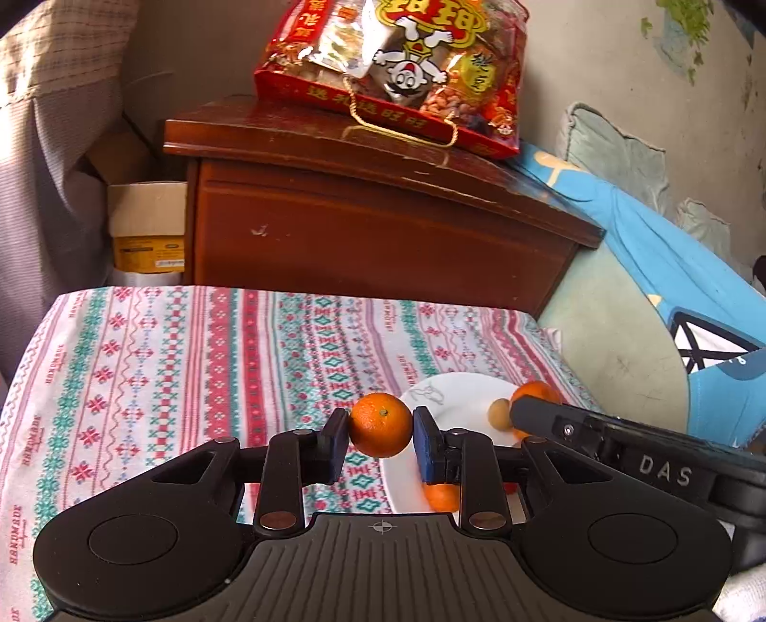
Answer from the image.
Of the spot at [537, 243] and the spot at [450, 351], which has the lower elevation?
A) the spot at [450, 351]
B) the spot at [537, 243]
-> A)
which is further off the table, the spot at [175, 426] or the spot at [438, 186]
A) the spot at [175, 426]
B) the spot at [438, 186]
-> B)
